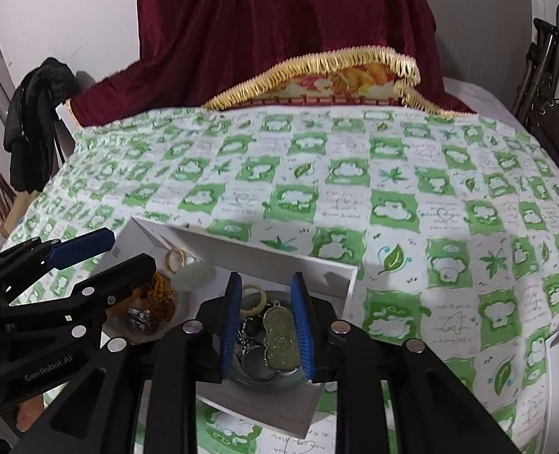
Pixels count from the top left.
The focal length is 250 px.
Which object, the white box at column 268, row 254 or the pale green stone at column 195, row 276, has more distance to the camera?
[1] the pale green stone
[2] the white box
1
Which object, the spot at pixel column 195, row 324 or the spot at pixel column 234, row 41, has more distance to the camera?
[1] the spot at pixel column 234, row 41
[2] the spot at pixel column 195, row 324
1
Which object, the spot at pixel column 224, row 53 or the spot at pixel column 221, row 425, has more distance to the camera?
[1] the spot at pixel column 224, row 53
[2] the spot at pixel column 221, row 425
1
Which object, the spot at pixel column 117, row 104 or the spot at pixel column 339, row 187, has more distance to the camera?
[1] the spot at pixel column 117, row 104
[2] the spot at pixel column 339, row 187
1
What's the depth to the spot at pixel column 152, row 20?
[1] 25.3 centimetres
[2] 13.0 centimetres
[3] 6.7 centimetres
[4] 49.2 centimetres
1
